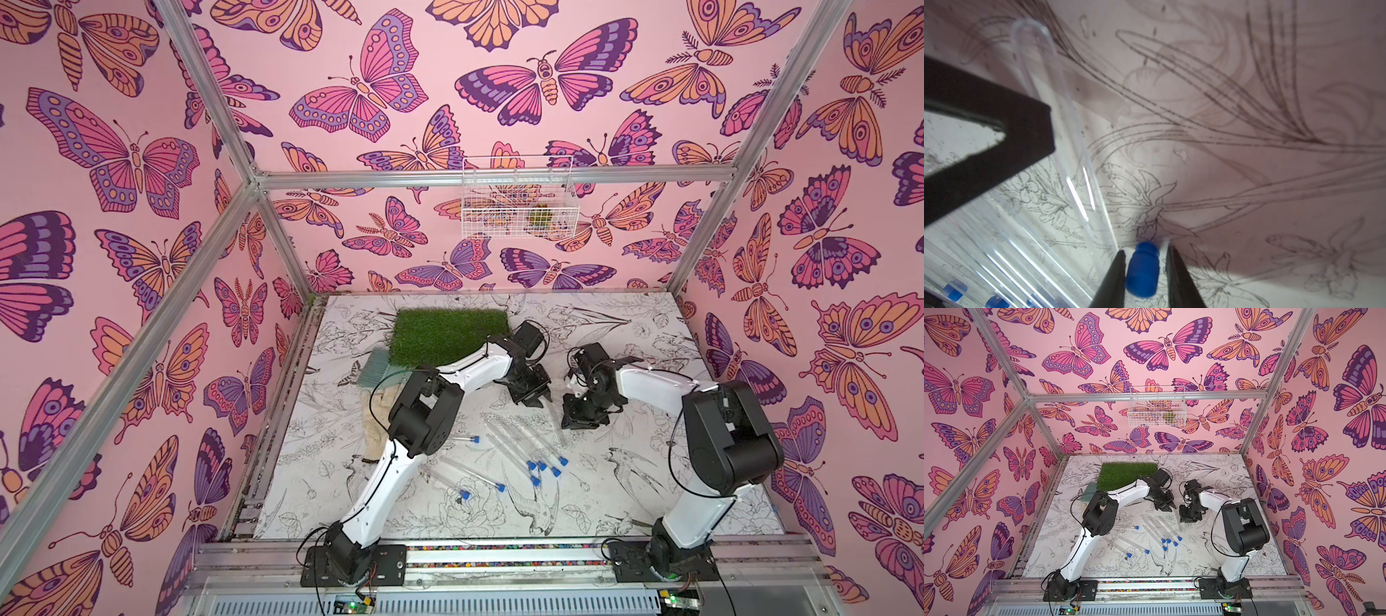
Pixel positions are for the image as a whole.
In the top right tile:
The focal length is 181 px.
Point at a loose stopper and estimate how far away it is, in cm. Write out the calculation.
Location: (1142, 269)
Endpoints: (1128, 267), (1159, 271)
Size in pixels = sqrt((1159 - 1128)^2 + (271 - 267)^2) = 31 px
True size ≈ 1.4 cm
Distance from the camera = focal length * true size / size in pixels = 181 * 1.4 / 31 = 8.2 cm
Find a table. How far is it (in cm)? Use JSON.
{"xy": [1255, 167], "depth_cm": 6.4}
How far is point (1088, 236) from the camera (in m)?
0.109
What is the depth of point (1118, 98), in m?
0.069
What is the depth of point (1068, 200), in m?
0.102
